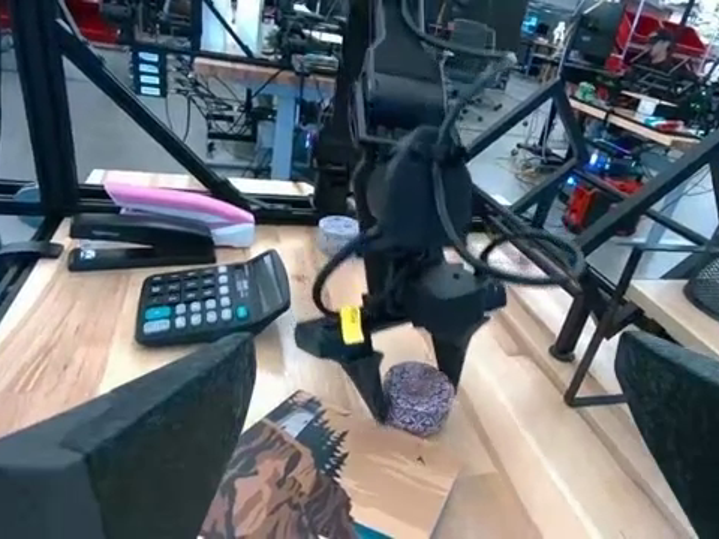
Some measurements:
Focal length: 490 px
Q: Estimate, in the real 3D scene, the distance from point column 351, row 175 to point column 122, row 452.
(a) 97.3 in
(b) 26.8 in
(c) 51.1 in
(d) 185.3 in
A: (b) 26.8 in
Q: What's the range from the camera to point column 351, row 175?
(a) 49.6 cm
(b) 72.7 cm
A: (b) 72.7 cm
